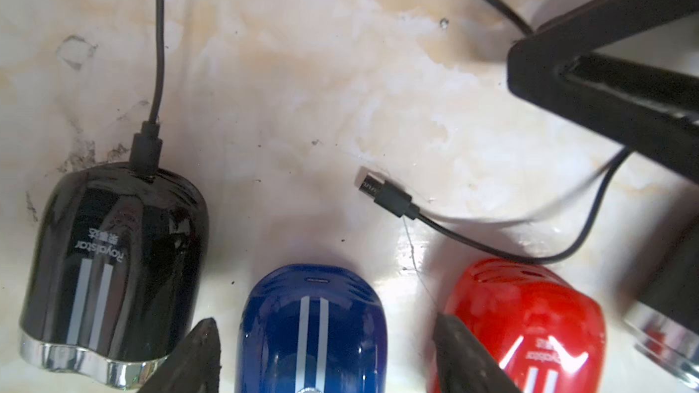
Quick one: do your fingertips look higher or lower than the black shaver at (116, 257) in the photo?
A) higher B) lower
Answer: B) lower
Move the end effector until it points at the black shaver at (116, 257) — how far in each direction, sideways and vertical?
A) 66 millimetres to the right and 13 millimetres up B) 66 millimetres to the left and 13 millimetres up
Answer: B) 66 millimetres to the left and 13 millimetres up
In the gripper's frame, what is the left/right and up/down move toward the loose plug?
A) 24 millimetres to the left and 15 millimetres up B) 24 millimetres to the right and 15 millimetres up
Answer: B) 24 millimetres to the right and 15 millimetres up
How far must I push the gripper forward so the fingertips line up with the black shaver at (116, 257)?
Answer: 19 millimetres
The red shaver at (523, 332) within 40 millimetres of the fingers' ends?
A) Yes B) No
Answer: B) No
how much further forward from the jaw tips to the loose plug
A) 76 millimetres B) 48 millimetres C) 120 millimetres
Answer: B) 48 millimetres
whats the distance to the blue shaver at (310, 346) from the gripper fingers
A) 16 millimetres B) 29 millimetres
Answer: A) 16 millimetres
